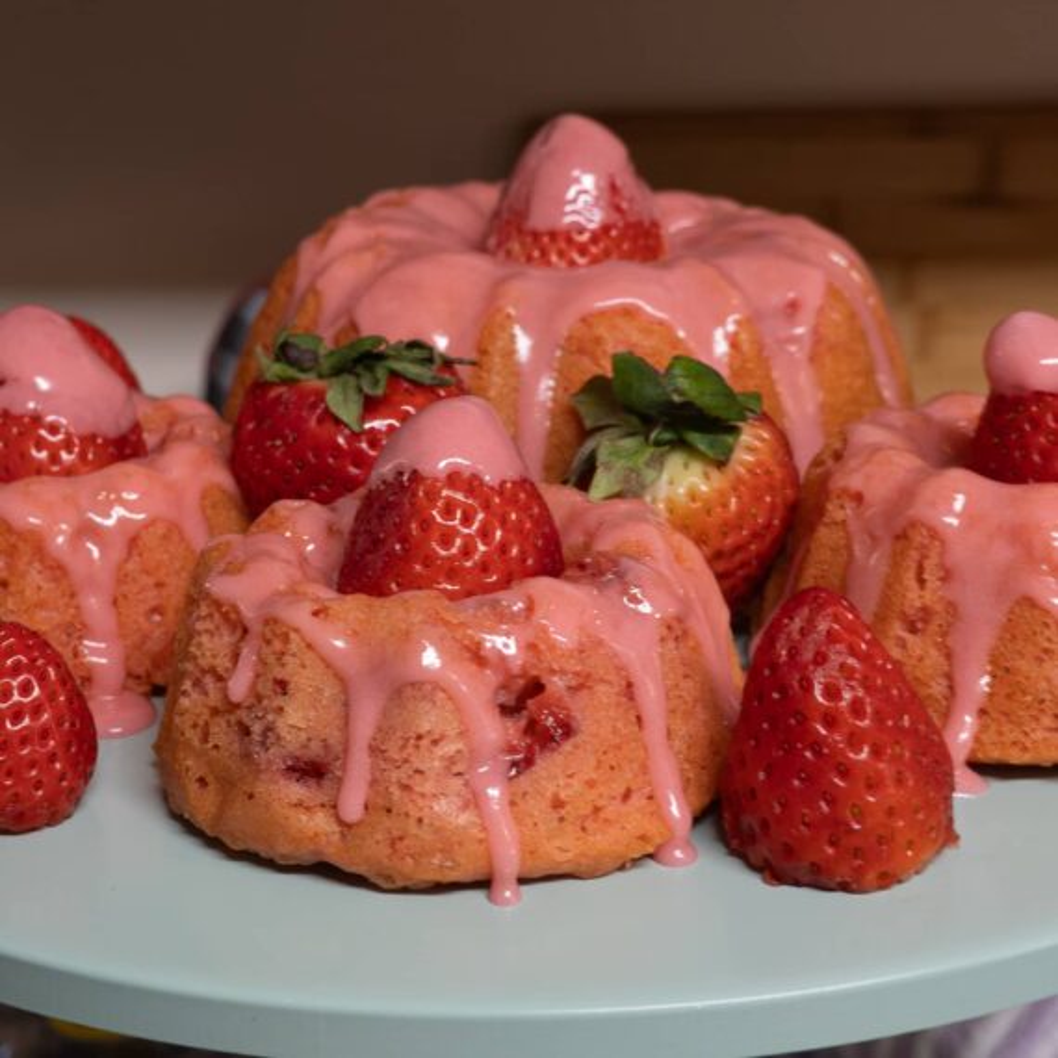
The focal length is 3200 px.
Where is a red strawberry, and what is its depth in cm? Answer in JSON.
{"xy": [832, 756], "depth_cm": 50.7}
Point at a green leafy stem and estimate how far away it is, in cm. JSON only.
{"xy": [355, 368], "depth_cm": 58.4}
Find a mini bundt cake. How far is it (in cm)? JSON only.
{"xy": [596, 294], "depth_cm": 60.4}
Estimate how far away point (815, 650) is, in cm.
51.0
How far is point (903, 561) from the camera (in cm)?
55.6
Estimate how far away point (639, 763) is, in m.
0.53
